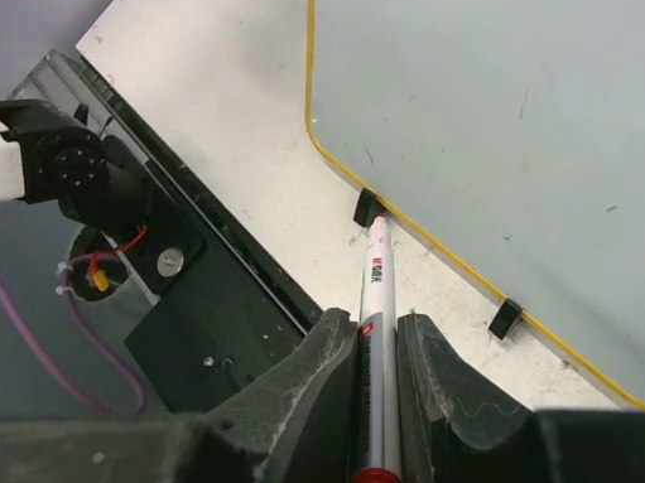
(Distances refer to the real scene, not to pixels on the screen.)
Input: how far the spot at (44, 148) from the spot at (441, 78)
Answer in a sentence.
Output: Going straight from the spot at (44, 148) to the spot at (441, 78) covers 310 mm.
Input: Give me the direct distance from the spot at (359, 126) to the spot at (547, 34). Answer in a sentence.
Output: Measured in 3D, the distance from the spot at (359, 126) to the spot at (547, 34) is 178 mm.
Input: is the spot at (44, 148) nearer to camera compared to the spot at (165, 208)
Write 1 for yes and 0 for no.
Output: 1
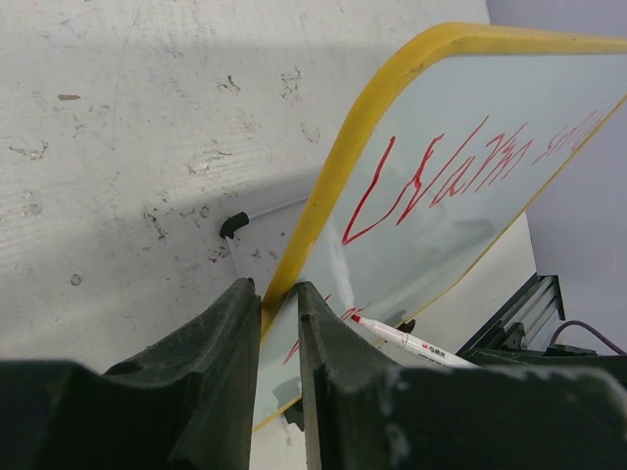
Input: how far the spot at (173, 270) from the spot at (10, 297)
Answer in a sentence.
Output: Going straight from the spot at (173, 270) to the spot at (10, 297) covers 96 mm.
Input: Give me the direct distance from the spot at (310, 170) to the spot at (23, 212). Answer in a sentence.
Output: Measured in 3D, the distance from the spot at (310, 170) to the spot at (23, 212) is 232 mm.
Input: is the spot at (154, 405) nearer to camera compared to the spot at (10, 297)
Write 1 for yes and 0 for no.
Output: 1
